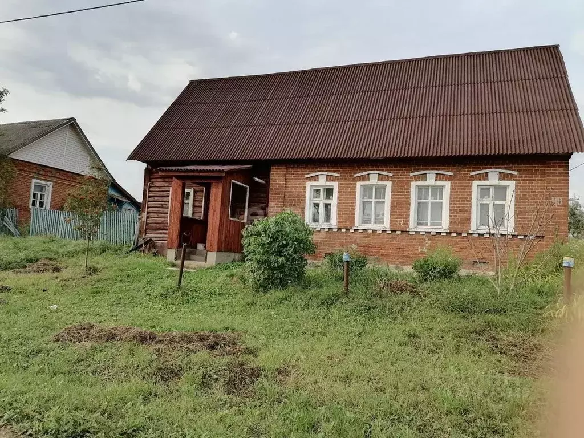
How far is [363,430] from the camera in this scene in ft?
11.7

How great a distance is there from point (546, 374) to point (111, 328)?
5.37 m

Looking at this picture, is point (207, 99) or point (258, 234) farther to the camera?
point (207, 99)

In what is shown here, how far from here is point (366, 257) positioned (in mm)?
11812

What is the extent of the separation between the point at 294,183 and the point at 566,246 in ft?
24.1

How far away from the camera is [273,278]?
366 inches

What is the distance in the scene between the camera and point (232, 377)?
4715 millimetres

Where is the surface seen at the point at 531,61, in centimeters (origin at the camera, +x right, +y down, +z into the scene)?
(740, -486, 1383)

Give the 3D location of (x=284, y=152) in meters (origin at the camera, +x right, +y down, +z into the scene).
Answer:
(-0.22, -2.04, 13.73)

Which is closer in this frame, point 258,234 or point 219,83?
point 258,234

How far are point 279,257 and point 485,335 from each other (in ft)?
14.3

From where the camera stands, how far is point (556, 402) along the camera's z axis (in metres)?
1.47

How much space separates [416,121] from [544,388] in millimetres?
10953

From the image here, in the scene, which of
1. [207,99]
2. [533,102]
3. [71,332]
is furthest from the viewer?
[207,99]

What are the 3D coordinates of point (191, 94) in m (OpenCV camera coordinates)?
(-4.10, -5.05, 18.22)

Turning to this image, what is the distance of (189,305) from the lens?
27.7 ft

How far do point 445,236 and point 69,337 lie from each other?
30.7 ft

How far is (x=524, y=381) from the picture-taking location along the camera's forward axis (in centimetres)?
446

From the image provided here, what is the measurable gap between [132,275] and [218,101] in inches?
342

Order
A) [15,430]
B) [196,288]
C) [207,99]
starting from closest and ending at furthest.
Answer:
[15,430] → [196,288] → [207,99]

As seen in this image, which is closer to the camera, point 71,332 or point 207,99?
point 71,332

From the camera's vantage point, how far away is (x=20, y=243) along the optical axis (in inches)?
605

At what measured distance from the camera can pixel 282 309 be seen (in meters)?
7.79
